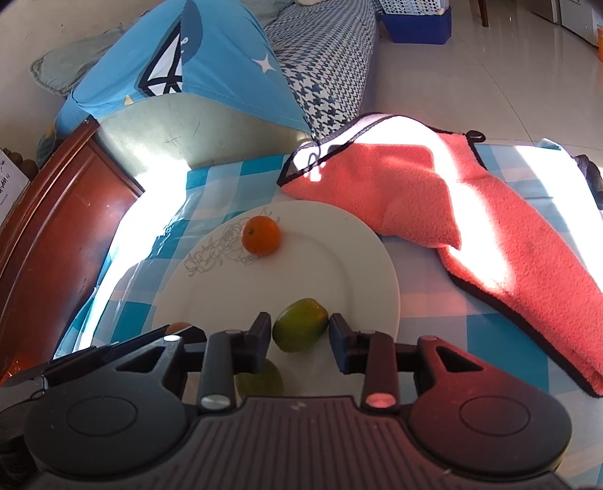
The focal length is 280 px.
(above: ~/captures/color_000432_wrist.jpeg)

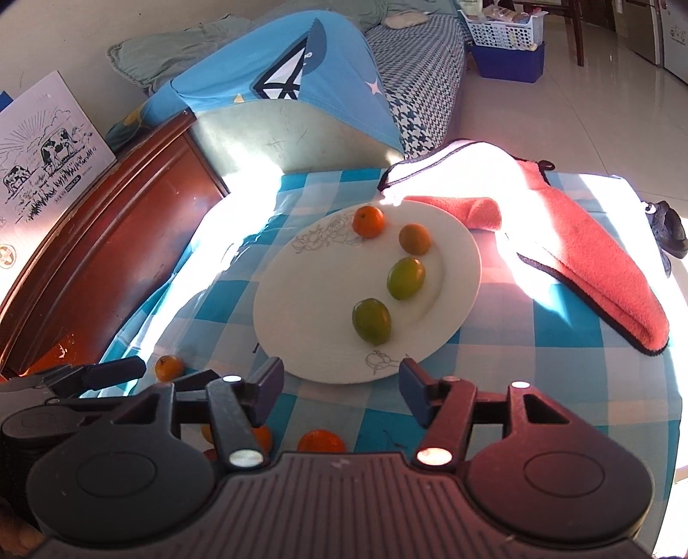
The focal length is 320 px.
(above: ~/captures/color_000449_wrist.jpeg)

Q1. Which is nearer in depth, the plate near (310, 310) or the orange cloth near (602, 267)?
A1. the orange cloth

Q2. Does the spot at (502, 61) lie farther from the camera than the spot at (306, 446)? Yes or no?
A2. yes

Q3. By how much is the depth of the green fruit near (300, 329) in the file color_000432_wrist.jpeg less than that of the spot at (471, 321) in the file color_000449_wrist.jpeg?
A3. 8.5 centimeters

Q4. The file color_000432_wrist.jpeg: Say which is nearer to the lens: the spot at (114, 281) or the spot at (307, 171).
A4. the spot at (307, 171)

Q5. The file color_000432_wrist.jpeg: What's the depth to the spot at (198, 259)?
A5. 25.2 centimeters

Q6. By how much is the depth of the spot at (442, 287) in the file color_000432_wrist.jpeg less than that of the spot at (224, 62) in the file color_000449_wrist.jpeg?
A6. 17.7 centimeters

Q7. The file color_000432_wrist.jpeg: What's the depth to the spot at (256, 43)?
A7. 23.1 centimeters

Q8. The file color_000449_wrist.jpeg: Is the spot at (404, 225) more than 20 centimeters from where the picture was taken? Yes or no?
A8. yes

